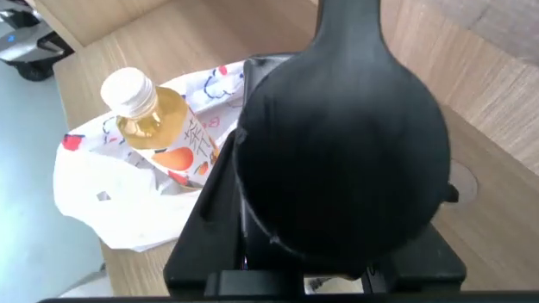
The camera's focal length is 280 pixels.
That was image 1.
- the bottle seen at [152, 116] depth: 24 cm
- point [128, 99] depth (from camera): 22 cm
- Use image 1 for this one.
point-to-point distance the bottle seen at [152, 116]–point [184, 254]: 20 cm
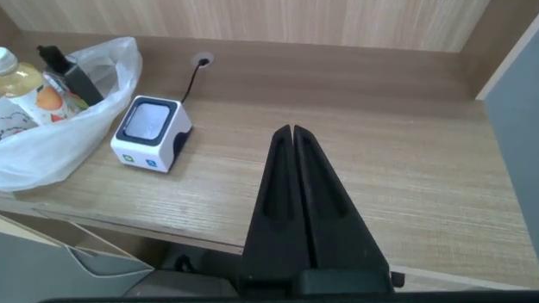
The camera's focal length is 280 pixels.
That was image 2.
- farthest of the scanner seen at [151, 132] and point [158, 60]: point [158, 60]
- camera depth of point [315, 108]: 53 cm
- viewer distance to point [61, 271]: 106 cm
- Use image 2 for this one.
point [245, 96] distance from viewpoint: 56 cm
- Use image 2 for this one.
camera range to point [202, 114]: 54 cm
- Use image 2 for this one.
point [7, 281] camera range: 106 cm
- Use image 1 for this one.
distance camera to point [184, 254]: 7 cm
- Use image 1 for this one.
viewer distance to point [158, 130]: 25 cm
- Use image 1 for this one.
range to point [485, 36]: 26 cm
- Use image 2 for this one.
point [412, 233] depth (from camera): 38 cm
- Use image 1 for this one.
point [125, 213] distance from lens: 27 cm
